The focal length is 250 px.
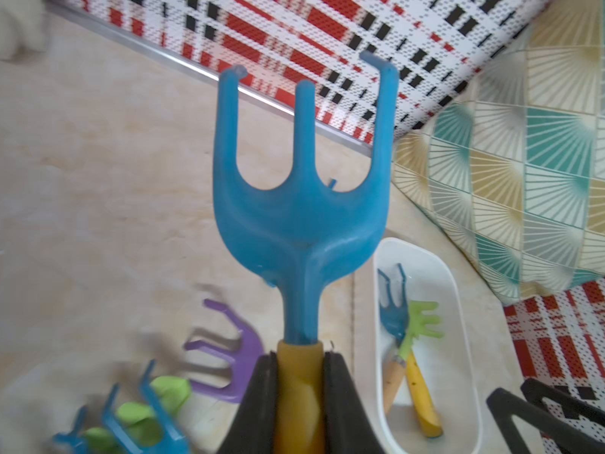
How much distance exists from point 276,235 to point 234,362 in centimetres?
22.2

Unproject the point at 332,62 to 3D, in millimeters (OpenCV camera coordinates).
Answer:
(56, -283, 467)

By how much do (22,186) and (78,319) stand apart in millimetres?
145

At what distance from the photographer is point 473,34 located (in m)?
0.416

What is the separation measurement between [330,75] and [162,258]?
0.424 m

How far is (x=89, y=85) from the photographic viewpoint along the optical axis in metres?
0.330

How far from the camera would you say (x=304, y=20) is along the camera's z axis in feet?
1.347

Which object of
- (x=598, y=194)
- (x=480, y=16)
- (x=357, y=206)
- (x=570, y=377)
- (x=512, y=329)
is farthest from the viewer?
(x=512, y=329)

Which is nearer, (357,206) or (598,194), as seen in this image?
(357,206)

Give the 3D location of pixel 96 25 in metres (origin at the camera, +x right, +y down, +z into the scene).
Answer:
(-0.319, -0.291, 0.384)

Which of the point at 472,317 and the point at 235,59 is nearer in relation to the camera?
the point at 235,59

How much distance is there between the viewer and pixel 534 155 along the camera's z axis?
37.1cm

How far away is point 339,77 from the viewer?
1.611 ft

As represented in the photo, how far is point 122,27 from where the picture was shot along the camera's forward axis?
41.5 cm

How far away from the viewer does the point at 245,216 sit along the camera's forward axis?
0.098 m

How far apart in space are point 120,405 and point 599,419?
1.323 feet

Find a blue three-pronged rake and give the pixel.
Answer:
(300, 220)

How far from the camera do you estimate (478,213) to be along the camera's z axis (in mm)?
455
